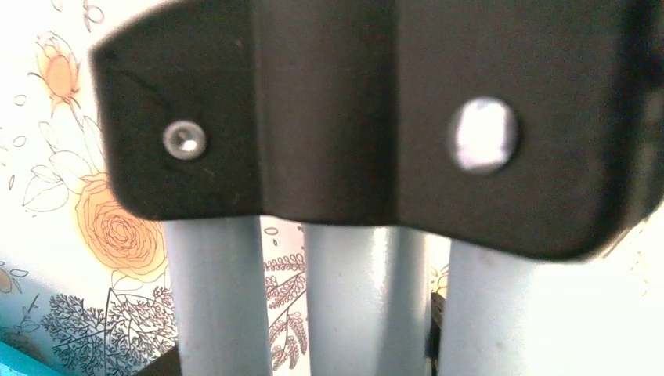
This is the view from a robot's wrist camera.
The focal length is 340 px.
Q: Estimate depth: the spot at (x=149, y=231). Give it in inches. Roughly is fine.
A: 5 in
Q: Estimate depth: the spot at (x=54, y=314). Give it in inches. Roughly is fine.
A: 6 in
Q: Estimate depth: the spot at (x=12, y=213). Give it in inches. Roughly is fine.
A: 5 in
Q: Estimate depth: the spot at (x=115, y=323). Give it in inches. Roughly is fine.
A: 5 in
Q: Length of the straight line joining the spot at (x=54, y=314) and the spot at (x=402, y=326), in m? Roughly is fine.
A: 0.16 m
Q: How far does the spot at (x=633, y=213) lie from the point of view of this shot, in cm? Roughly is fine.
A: 4 cm
